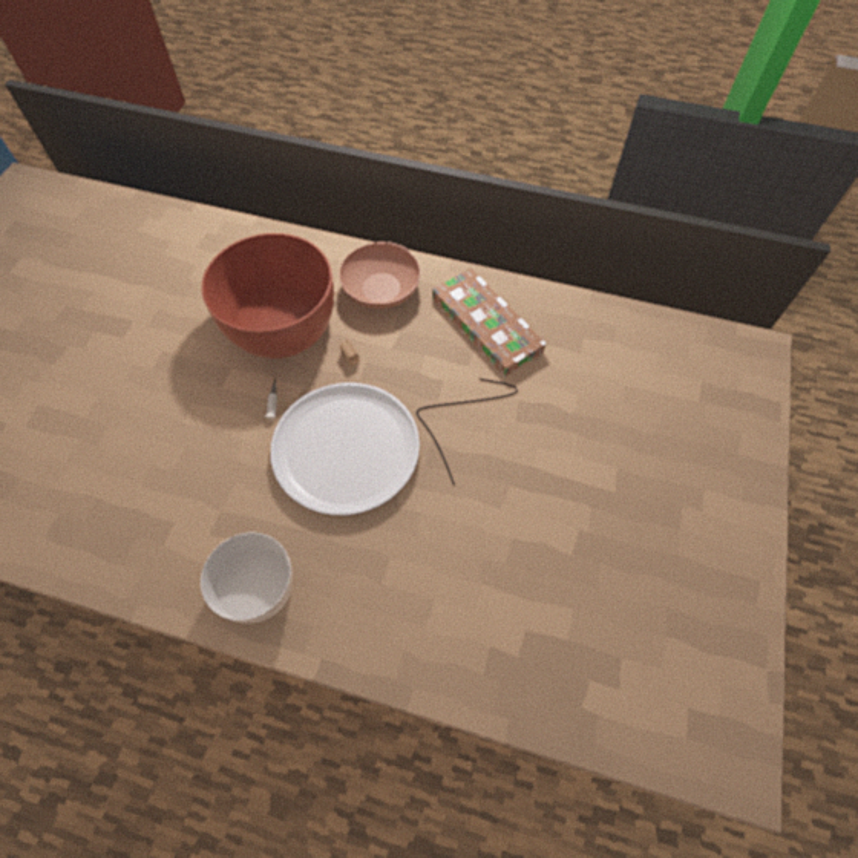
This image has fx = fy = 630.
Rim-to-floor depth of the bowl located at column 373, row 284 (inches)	2
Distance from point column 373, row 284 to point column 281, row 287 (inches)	8
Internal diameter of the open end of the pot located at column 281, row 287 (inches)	9
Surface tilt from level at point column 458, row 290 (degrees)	0
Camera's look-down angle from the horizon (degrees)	61
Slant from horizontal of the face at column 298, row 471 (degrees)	2
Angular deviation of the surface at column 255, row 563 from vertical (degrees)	90
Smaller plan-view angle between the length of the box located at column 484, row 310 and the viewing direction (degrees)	36
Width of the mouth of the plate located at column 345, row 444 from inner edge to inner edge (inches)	10
